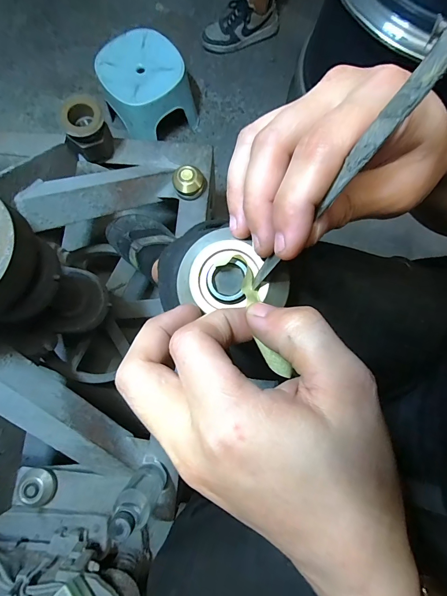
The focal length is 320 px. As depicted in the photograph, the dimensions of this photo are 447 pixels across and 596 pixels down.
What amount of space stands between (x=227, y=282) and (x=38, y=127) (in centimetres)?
114.2

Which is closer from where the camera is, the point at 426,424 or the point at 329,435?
the point at 329,435

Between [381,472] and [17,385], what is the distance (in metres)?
0.535

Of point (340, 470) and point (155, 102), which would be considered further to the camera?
point (155, 102)

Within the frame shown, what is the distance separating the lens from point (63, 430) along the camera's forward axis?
52.4 cm

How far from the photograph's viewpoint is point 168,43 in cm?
84.2

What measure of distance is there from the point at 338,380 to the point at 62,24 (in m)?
1.418

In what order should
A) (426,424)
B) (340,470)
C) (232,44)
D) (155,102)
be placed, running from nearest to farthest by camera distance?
(340,470)
(426,424)
(155,102)
(232,44)

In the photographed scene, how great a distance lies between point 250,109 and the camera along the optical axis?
101.2 centimetres

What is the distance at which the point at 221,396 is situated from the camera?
0.372 ft

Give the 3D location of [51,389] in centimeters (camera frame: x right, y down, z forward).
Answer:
(-28.6, 15.2, 53.3)

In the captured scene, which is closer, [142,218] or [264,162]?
[264,162]

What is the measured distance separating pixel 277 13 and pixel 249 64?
7.18 inches

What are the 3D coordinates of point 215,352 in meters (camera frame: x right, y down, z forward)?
(-0.003, 0.022, 0.127)

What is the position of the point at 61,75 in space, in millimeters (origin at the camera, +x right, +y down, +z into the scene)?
(-509, -702, 1010)

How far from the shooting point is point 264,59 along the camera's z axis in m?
1.027

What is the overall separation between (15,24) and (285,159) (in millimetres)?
1406

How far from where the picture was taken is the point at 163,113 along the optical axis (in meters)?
0.884

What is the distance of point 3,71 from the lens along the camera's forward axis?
1019 mm

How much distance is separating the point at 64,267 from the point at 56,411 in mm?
256

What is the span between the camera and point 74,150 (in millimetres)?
669

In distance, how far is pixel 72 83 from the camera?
3.319 ft

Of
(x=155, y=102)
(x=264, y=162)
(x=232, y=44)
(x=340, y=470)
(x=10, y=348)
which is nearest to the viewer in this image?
(x=340, y=470)
